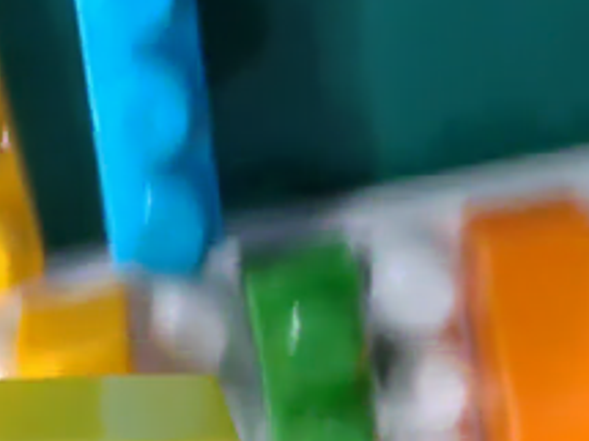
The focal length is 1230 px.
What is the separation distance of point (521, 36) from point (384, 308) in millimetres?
91

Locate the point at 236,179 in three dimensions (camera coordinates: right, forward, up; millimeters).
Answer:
(-17, 379, 12)

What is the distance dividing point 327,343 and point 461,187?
0.233 feet

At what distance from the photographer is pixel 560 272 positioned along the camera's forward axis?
1.141 feet

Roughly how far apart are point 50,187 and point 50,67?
38mm

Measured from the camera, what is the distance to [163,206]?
31.8 centimetres

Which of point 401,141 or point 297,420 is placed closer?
point 297,420

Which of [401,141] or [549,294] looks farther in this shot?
[401,141]

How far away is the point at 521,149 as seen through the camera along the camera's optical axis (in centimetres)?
39.0

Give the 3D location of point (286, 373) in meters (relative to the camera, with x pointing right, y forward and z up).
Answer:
(-0.002, 0.344, -0.042)

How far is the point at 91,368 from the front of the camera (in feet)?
1.06

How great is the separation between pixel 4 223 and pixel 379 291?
0.11m

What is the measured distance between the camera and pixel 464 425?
1.258 ft

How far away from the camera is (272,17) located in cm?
36.2

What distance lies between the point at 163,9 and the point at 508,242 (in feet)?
0.38

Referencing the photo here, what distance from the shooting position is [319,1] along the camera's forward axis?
362 millimetres

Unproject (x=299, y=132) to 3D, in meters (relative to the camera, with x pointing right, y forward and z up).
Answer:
(0.002, 0.377, 0.026)

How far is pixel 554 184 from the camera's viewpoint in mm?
372

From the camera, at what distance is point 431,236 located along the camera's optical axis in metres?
0.36
